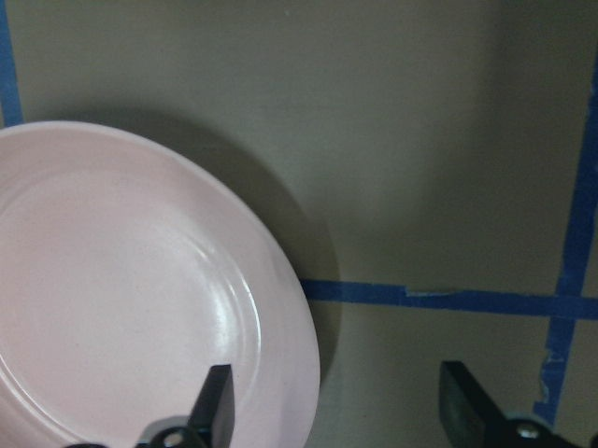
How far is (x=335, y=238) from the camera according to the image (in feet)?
0.61

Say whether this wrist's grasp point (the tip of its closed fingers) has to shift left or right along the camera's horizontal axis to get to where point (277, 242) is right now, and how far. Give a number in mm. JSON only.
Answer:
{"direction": "left", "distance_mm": 23}

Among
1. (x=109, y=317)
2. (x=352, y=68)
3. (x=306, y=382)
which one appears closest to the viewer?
(x=352, y=68)

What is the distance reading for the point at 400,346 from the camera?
0.19m

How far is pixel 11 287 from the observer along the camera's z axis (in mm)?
211

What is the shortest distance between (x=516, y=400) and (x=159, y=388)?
168 mm

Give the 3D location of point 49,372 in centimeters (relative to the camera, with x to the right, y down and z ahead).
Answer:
(-13.0, 7.6, 22.3)

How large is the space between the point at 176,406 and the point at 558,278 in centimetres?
18.5

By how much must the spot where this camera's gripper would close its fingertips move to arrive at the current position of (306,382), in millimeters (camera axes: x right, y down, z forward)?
(-10, 10, 26)

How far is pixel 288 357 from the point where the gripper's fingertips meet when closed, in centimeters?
3.5

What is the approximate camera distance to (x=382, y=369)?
198 mm

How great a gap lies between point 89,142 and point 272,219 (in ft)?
0.26

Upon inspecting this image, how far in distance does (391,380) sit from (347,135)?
11.2cm

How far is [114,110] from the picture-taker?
18.6cm

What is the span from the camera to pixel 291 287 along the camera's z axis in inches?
6.96

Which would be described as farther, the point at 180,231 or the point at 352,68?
the point at 180,231

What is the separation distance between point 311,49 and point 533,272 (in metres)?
0.12

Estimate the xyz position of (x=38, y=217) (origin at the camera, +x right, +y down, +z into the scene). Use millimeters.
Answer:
(-121, -4, 199)

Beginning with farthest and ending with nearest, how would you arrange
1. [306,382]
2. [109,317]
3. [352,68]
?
[109,317], [306,382], [352,68]

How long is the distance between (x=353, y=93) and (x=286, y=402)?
0.447 ft

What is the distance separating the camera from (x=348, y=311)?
19.3cm

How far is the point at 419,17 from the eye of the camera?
15.7 centimetres

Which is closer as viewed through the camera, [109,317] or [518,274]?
[518,274]

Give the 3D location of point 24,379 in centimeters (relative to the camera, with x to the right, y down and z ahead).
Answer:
(-14.4, 8.0, 22.4)

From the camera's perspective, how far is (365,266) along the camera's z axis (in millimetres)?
186

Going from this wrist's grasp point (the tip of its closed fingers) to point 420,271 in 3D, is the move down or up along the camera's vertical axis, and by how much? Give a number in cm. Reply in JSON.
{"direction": "up", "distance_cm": 3.8}

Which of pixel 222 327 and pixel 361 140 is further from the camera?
pixel 222 327
